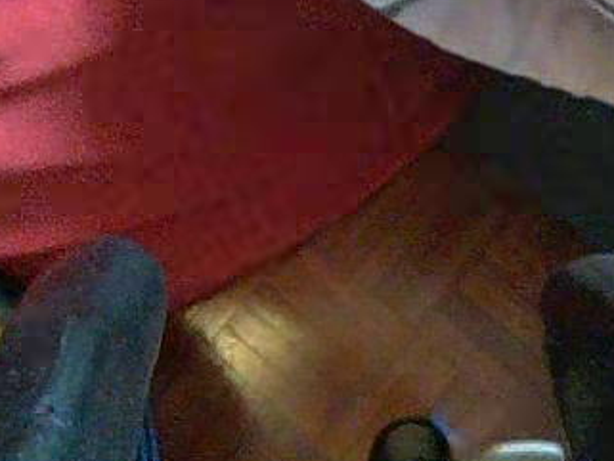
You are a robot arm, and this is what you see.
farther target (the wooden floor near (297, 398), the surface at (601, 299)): wooden floor near (297, 398)
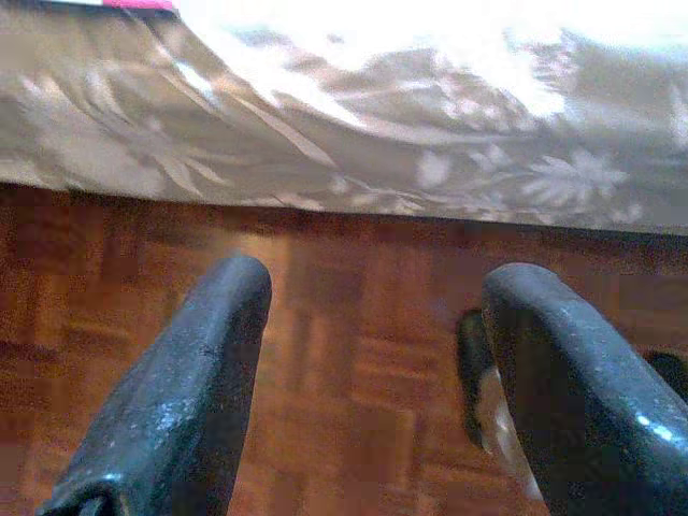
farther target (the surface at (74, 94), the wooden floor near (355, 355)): wooden floor near (355, 355)
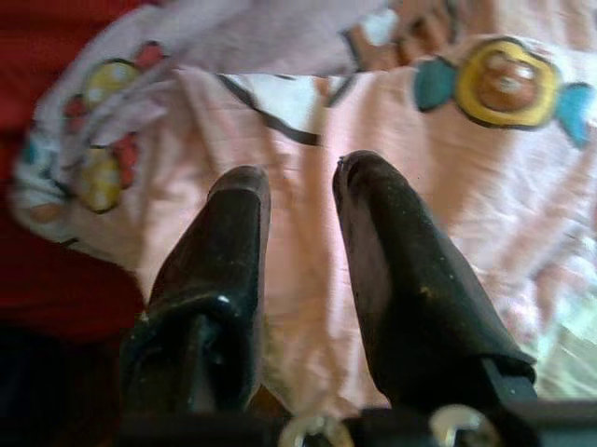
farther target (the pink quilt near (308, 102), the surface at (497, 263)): pink quilt near (308, 102)
